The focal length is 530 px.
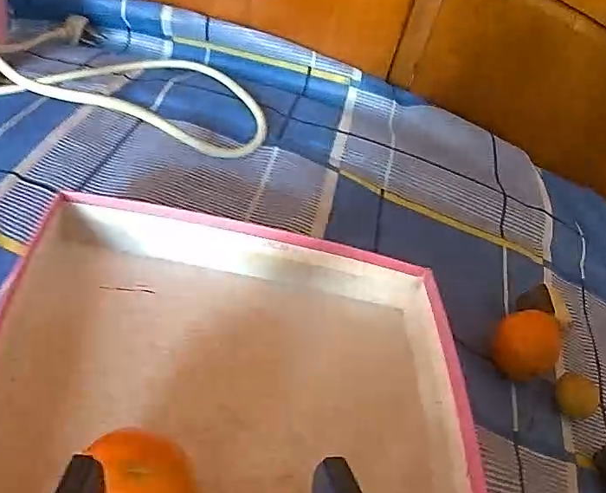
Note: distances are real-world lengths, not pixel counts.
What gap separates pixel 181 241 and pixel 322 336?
0.080 m

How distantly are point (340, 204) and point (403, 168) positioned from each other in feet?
0.253

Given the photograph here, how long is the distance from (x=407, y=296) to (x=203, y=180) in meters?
0.136

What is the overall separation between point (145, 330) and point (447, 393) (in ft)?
0.438

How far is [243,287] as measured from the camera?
0.835 ft

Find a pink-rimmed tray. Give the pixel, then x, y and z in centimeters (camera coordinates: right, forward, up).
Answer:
(435, 321), at (6.3, 24.6, -3.4)

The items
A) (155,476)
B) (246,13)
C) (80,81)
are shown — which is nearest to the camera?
(155,476)

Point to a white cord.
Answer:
(175, 89)

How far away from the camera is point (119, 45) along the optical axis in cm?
44.7

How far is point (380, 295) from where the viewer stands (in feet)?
0.889

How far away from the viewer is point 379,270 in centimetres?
26.3

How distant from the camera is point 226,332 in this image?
0.761 feet

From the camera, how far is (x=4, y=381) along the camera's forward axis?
0.168 metres

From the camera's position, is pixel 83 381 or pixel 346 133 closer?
pixel 83 381

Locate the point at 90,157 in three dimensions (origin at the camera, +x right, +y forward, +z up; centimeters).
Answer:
(-12.7, 30.5, 5.8)

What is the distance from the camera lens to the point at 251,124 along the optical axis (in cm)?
36.8

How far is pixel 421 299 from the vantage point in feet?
0.857

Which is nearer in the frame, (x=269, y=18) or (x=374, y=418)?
(x=374, y=418)

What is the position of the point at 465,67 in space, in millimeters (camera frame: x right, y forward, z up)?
(151, 452, 165)
